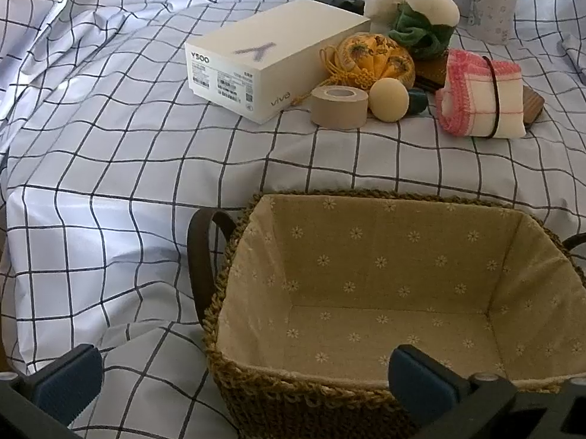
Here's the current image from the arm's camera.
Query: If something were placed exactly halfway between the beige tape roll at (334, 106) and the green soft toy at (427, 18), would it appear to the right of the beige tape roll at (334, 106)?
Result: yes
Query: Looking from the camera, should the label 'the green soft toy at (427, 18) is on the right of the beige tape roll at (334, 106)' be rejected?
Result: no
